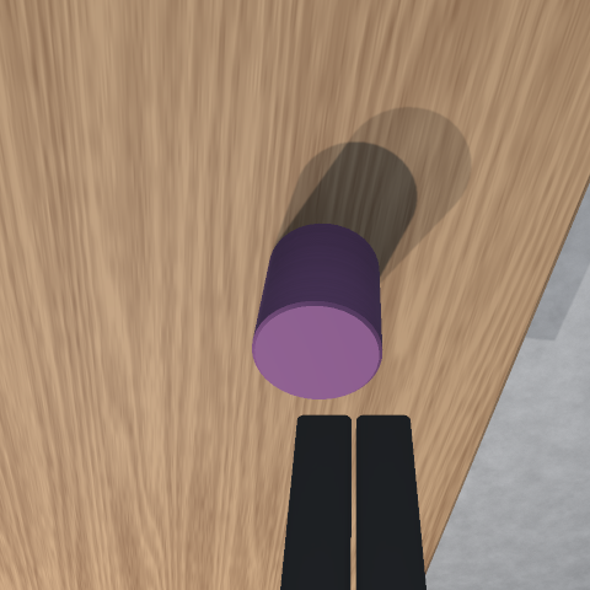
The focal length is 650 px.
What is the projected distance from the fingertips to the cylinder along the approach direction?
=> 7.7 centimeters
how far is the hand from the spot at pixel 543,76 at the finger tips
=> 13.3 centimeters
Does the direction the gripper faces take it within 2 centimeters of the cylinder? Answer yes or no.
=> no
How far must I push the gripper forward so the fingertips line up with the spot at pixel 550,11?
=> 12.0 centimeters
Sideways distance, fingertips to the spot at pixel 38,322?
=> left: 11.7 centimeters
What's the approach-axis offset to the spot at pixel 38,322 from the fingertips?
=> 12.3 centimeters
